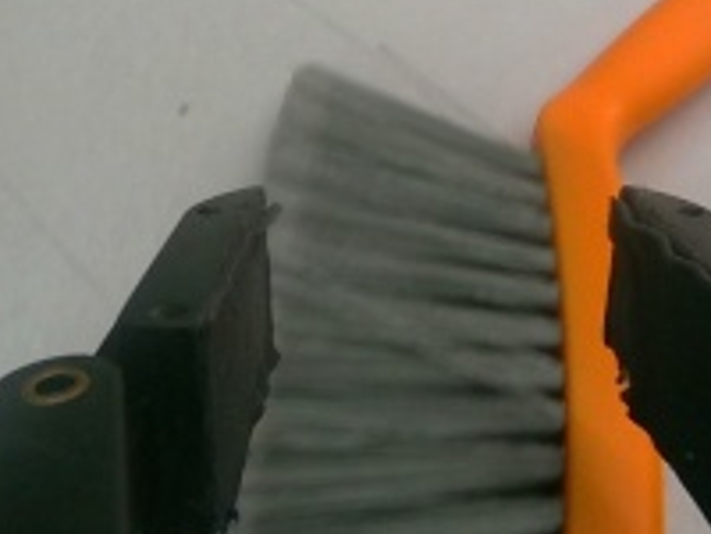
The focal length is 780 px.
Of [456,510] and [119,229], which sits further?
[119,229]

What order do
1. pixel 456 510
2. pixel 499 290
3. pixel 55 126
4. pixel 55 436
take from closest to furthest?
1. pixel 55 436
2. pixel 456 510
3. pixel 499 290
4. pixel 55 126

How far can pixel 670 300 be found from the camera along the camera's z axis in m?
0.082

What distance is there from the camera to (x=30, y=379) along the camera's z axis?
69 mm

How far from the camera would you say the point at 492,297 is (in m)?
0.161

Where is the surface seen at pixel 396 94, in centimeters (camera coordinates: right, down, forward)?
(1.1, -4.4, 19.6)

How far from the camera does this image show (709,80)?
0.194 meters

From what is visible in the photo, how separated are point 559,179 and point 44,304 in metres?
0.116

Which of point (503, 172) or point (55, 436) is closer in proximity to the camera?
point (55, 436)

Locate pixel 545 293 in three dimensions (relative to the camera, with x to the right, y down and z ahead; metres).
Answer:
(0.039, 0.005, 0.160)

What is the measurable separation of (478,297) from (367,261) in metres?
0.025

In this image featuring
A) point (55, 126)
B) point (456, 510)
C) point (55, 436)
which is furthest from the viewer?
point (55, 126)

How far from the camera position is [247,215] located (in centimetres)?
9.3

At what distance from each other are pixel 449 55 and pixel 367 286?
7.4cm

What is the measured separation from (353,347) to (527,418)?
36mm

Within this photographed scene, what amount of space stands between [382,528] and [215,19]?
0.145 m

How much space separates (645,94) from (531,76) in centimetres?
3.0

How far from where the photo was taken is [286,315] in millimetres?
163

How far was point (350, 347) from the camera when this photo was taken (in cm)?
15.7

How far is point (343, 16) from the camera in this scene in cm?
21.1

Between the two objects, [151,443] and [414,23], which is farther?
[414,23]

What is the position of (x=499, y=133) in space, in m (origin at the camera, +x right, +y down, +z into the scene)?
(0.036, -0.033, 0.188)

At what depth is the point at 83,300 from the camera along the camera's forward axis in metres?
0.170
